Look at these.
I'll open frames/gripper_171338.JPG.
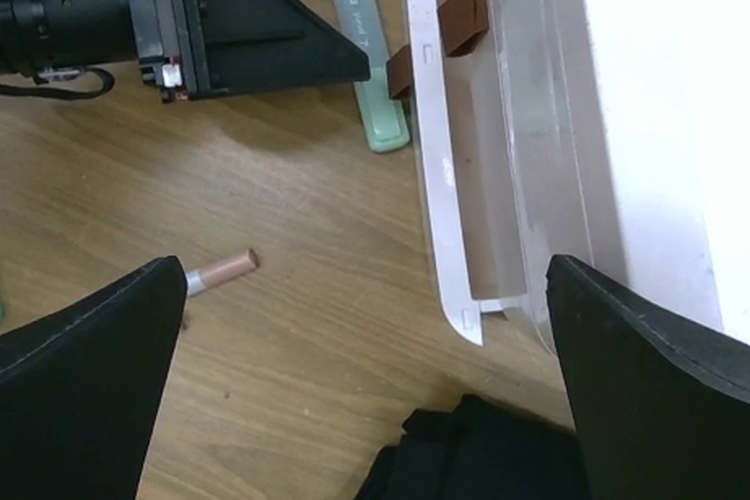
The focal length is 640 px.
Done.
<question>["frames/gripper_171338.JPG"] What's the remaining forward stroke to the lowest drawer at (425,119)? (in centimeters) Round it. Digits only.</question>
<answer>14</answer>
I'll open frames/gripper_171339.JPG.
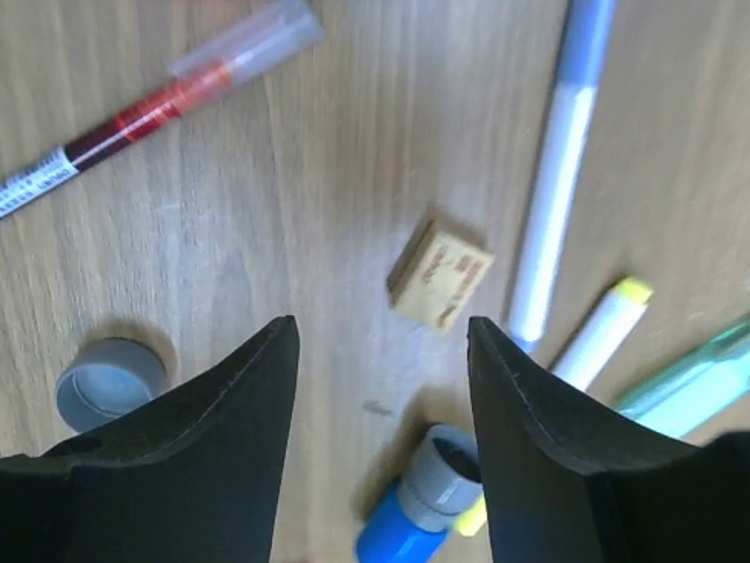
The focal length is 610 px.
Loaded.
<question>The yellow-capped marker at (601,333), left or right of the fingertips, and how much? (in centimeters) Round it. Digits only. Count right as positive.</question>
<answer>8</answer>
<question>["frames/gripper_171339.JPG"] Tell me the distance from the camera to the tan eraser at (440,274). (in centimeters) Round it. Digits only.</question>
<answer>21</answer>
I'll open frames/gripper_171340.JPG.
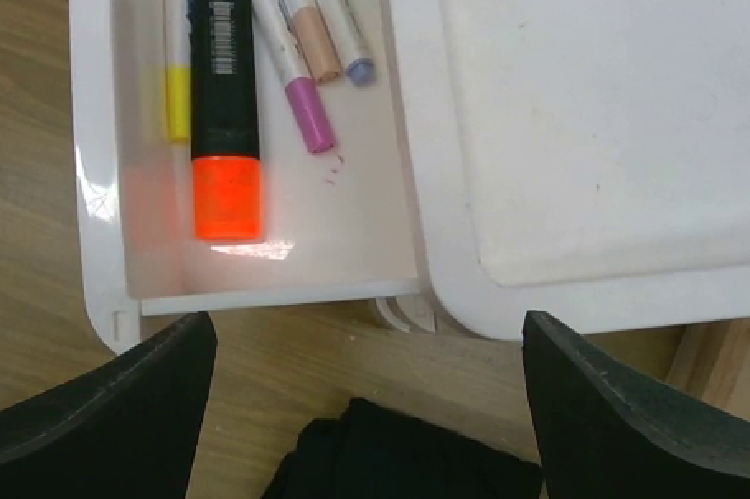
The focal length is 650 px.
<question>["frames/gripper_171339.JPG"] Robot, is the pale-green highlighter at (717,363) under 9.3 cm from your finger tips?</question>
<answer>nope</answer>
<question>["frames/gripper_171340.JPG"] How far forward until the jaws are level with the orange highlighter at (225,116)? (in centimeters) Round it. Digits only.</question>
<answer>13</answer>
